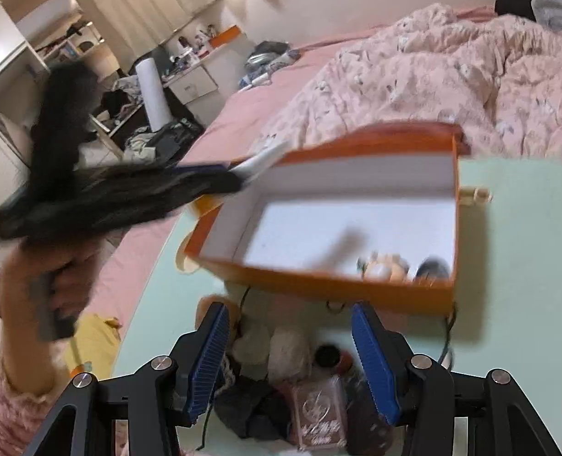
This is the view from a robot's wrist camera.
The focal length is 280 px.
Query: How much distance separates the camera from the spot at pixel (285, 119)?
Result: 88.4 cm
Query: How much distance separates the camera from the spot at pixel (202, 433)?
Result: 21.5 cm
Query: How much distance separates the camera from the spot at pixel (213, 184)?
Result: 17.4 cm
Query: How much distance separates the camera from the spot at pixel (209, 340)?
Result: 9.2 cm
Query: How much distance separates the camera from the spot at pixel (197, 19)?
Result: 143.1 cm
